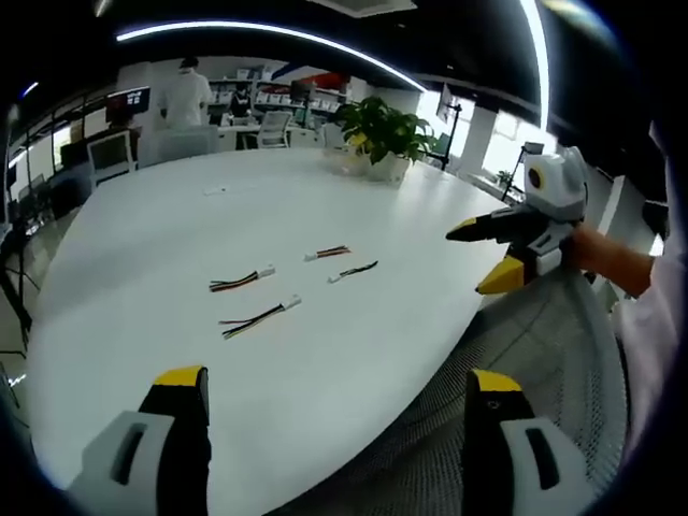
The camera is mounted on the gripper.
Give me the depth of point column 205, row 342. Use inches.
Around 7.6 in.

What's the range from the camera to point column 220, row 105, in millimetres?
Around 3219 mm.

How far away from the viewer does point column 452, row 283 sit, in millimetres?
Around 357 mm.

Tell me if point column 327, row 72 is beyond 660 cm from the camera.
No.

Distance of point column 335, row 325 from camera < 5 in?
No.

